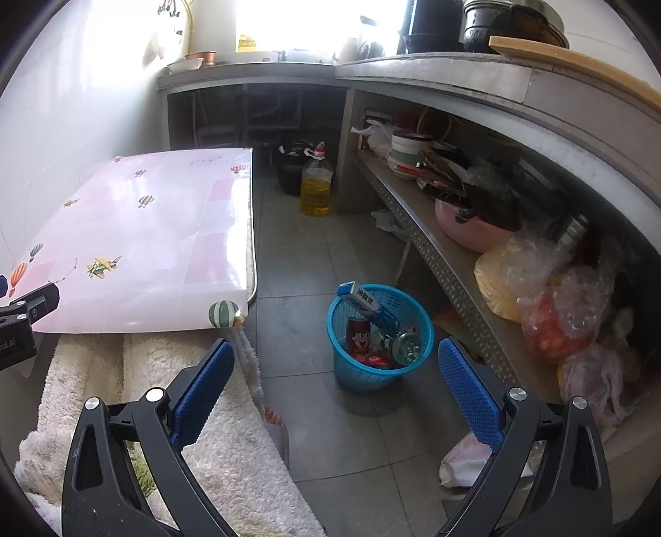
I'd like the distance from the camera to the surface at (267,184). about 1495 millimetres
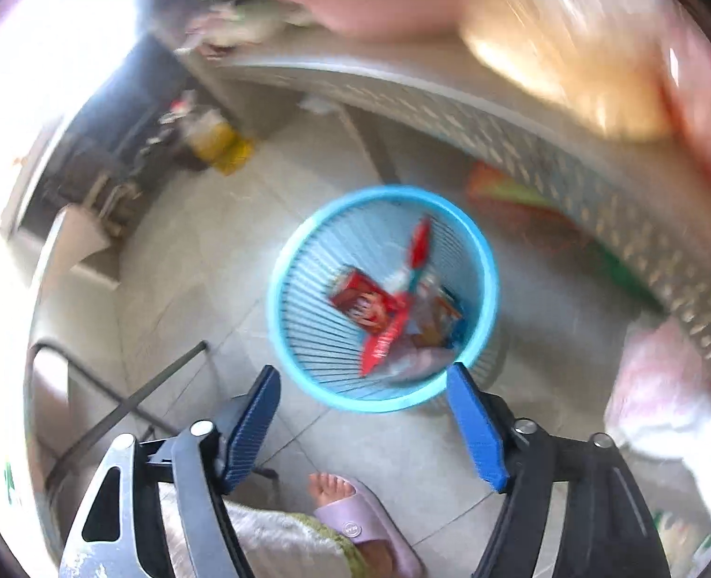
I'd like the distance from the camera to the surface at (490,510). about 323 millimetres
